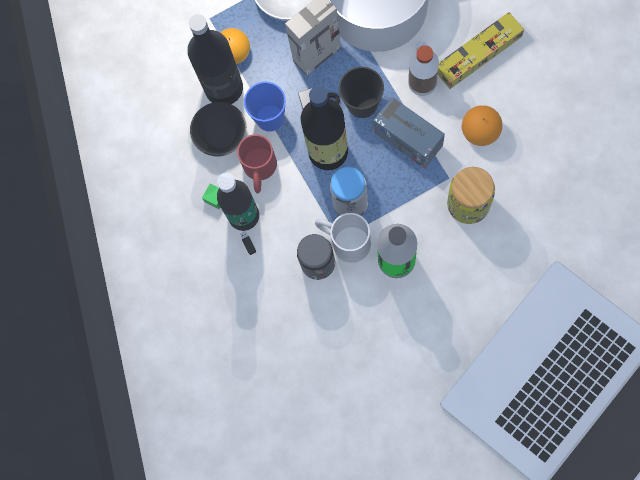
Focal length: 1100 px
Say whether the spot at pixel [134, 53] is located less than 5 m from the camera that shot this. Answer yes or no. Yes
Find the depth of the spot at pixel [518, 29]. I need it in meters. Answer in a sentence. Along the camera's viewing axis, the spot at pixel [518, 29] is 2.08 m out.
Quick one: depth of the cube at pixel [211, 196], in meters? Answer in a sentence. Measured from the camera, the cube at pixel [211, 196] is 2.05 m away.
